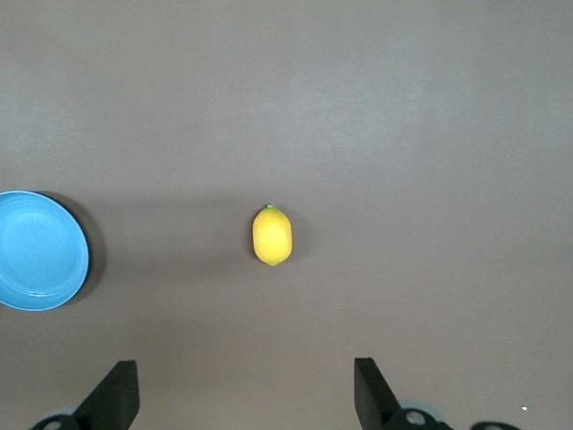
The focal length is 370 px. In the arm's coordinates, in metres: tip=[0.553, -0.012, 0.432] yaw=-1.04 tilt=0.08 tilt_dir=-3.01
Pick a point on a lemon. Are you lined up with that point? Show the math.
Lemon: at (272, 230)
Spot straight below the gripper: (269, 220)
Offset right in the image ≈ 0.004 m
Offset up in the image ≈ -0.014 m
Image right, in the arm's axes = (cos(yaw), sin(yaw)) = (cos(-1.04), sin(-1.04)) = (0.506, -0.862)
Image up, in the arm's axes = (-sin(yaw), cos(yaw)) = (0.862, 0.506)
Move = offset right · image right + offset up · image up = 0.004 · (0.506, -0.862) + (-0.014) · (0.862, 0.506) = (-0.010, -0.011) m
Goal = tip + move = (0.553, -0.012) + (-0.010, -0.011) = (0.543, -0.023) m
Distance to move = √((-0.010)² + (-0.011)²) = 0.015 m
Lined up (within 0.02 m)? 0.015 < 0.02, so yes
